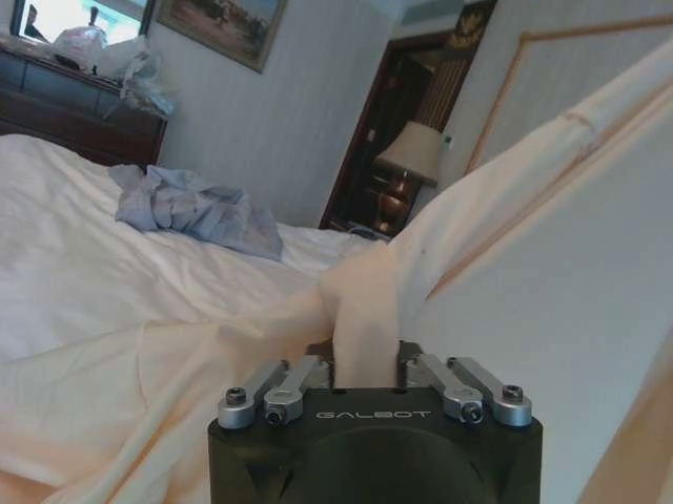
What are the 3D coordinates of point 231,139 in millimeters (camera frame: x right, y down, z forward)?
(-852, -940, 3272)

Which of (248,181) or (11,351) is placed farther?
(248,181)

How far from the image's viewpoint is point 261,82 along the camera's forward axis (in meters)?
3.231

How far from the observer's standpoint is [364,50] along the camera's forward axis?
3.510 m

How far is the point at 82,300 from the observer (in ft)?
1.581

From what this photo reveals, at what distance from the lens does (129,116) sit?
2.516m

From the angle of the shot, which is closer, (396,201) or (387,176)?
(396,201)

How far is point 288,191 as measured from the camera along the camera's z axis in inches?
142.72

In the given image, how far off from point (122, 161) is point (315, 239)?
65.99 inches

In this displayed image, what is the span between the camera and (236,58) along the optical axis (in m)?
3.087

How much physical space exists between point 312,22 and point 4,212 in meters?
3.175

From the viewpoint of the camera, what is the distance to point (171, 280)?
0.656m

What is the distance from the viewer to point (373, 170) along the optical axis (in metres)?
3.754

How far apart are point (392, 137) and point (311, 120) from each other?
2.408 feet

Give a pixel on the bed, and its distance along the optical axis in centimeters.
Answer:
(200, 278), 69.8 centimeters

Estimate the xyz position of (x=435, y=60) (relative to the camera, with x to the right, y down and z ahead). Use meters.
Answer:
(0.771, -1.582, 3.298)

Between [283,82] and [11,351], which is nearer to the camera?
[11,351]

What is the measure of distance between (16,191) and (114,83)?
2047 mm

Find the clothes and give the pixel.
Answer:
[363,305]
